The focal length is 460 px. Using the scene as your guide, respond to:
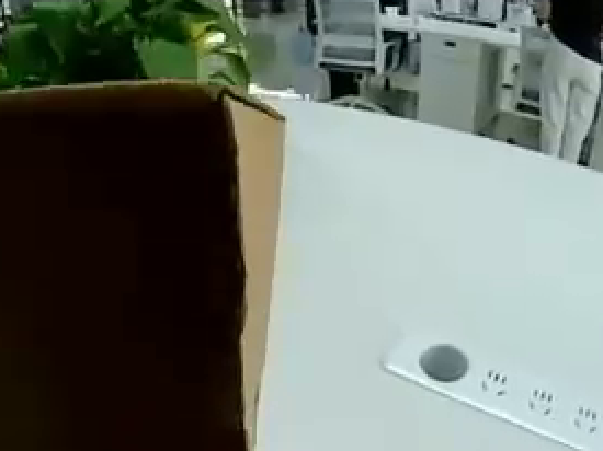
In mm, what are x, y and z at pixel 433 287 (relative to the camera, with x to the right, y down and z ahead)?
(127, 57, 428)

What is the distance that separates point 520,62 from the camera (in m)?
2.450

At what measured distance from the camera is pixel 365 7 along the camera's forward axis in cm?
285.4

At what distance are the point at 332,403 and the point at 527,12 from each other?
5.207 m

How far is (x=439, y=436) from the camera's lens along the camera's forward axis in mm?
283

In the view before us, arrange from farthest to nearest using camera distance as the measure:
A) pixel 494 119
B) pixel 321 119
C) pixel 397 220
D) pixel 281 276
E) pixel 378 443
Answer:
1. pixel 494 119
2. pixel 321 119
3. pixel 397 220
4. pixel 281 276
5. pixel 378 443

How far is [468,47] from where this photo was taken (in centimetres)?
262.1

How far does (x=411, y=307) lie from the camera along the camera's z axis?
40.4 cm

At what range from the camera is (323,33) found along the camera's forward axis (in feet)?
9.880

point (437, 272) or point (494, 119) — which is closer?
point (437, 272)

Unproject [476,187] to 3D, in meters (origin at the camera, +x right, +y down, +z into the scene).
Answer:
(0.248, -0.057, 0.621)

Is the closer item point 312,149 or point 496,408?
point 496,408

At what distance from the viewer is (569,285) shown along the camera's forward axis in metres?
0.429

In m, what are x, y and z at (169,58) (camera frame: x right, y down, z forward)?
(-0.128, -0.172, 0.432)

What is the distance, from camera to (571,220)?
0.551m

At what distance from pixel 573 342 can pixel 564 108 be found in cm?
226.5

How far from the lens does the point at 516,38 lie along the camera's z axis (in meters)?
2.573

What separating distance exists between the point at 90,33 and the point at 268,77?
4240mm

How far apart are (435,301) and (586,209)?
0.353 meters

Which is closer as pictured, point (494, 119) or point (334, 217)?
point (334, 217)

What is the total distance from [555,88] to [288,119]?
193.6cm

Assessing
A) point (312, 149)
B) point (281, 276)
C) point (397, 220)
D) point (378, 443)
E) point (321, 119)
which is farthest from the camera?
point (321, 119)

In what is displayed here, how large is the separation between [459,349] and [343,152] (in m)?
0.431
